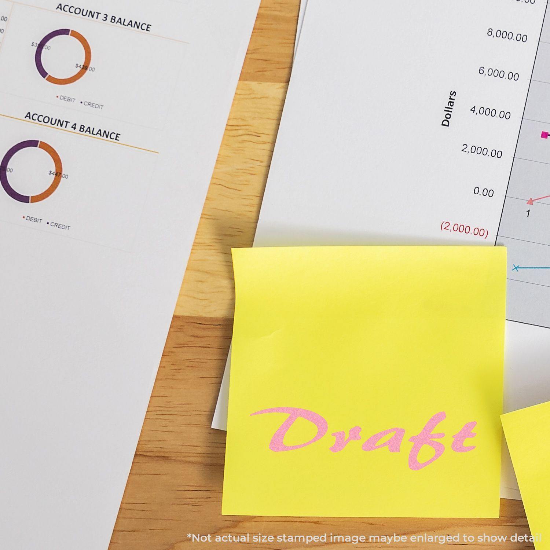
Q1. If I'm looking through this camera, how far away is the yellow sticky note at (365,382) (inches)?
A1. approximately 8.3 inches

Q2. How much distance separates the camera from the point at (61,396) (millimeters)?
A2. approximately 212 millimeters

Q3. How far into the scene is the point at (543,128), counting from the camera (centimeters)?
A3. approximately 21.0 centimeters

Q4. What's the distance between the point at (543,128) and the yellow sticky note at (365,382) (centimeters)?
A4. approximately 8.6 centimeters

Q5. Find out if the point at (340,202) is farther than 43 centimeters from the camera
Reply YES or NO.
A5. NO

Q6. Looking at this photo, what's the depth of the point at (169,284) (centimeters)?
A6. approximately 21.4 centimeters

